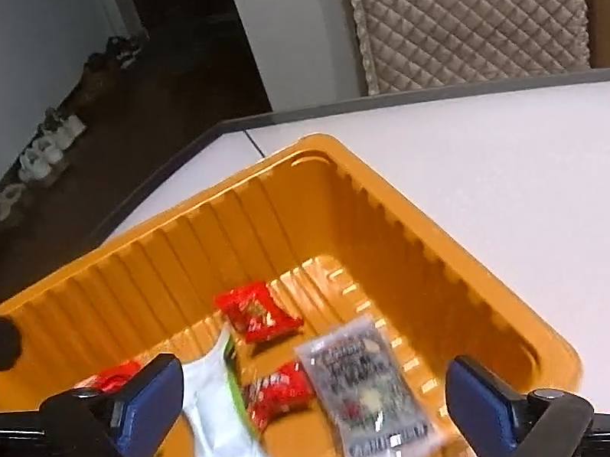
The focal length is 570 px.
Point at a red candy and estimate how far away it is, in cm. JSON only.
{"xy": [249, 308], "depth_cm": 31.7}
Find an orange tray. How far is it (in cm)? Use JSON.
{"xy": [309, 221], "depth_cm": 34.6}
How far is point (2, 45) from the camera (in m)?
2.061
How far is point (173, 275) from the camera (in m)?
0.327
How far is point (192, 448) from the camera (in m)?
0.277
